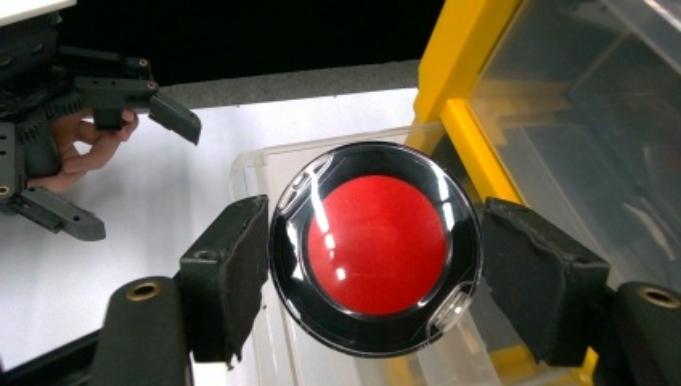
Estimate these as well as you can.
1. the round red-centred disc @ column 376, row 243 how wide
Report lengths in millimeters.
33 millimeters.
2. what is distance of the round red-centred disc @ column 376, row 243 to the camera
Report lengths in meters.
0.084 meters.
